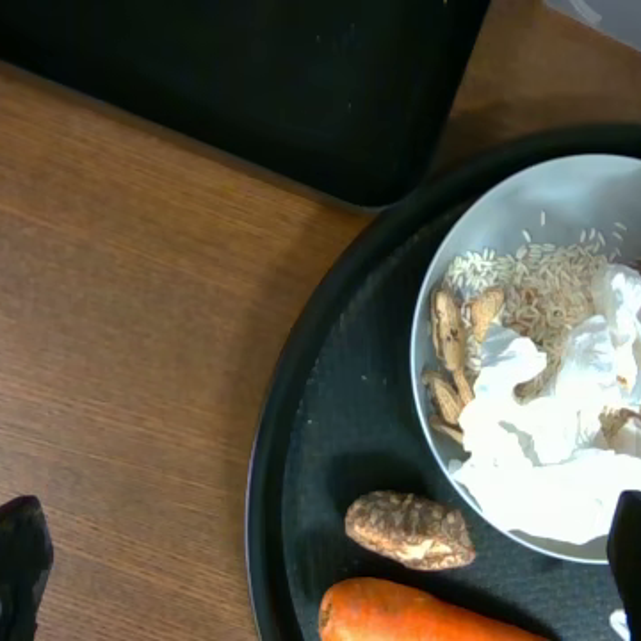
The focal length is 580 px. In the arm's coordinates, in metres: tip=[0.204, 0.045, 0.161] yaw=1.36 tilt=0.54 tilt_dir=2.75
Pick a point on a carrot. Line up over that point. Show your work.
Carrot: at (374, 611)
Going straight down, the gripper lands at: (291, 427)
Gap right in the image ≈ 0.037 m
Gap up in the image ≈ -0.078 m
Image right, in the arm's axes = (cos(yaw), sin(yaw)) = (cos(1.36), sin(1.36)) = (0.209, 0.978)
Image up, in the arm's axes = (-sin(yaw), cos(yaw)) = (-0.978, 0.209)
Move = gap right * image right + gap up * image up = 0.037 * (0.209, 0.978) + (-0.078) * (-0.978, 0.209) = (0.084, 0.020) m
Target = tip + move = (0.204, 0.045) + (0.084, 0.020) = (0.288, 0.065) m
Length of the move = sqrt(0.084^2 + 0.020^2) = 0.086 m
Already lined up (within 0.02 m)? 0.086 >= 0.02, so no
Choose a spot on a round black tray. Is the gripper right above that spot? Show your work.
Round black tray: at (339, 446)
Going straight down, the gripper lands at: (291, 427)
Gap right in the image ≈ 0.022 m
Gap up in the image ≈ -0.010 m
Image right, in the arm's axes = (cos(yaw), sin(yaw)) = (cos(1.36), sin(1.36)) = (0.209, 0.978)
Image up, in the arm's axes = (-sin(yaw), cos(yaw)) = (-0.978, 0.209)
Move = gap right * image right + gap up * image up = 0.022 * (0.209, 0.978) + (-0.010) * (-0.978, 0.209) = (0.014, 0.019) m
Target = tip + move = (0.204, 0.045) + (0.014, 0.019) = (0.218, 0.064) m
Length of the move = sqrt(0.014^2 + 0.019^2) = 0.024 m
Lined up (within 0.02 m)? 0.024 >= 0.02, so no
